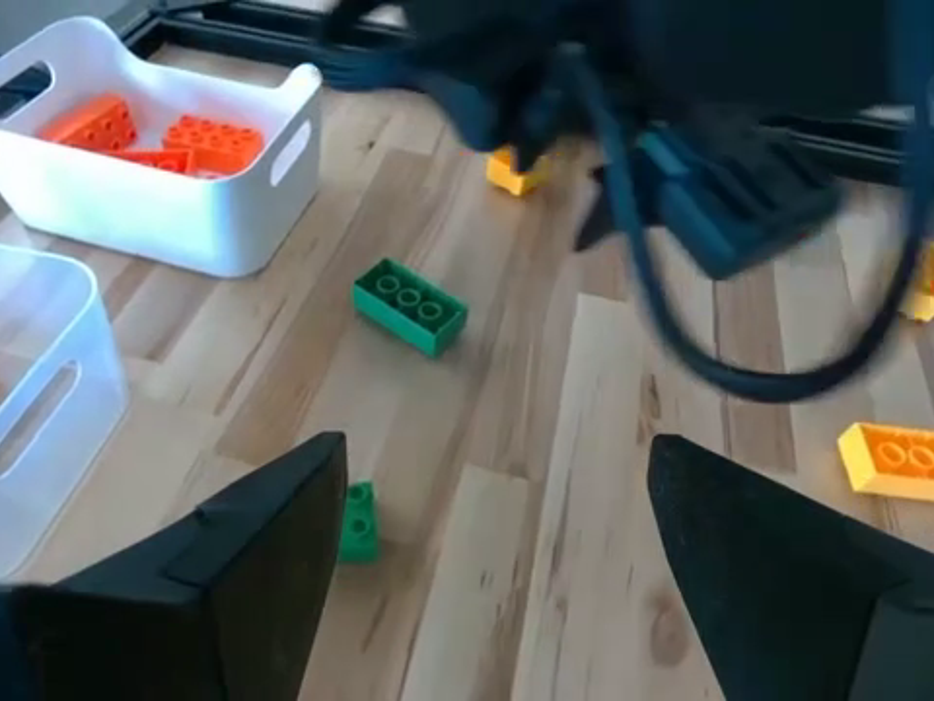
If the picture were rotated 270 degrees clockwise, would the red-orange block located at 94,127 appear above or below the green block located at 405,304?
Below.
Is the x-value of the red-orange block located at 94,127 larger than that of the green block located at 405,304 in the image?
No.
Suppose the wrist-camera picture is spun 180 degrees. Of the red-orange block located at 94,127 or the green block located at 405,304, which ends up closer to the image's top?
The green block.
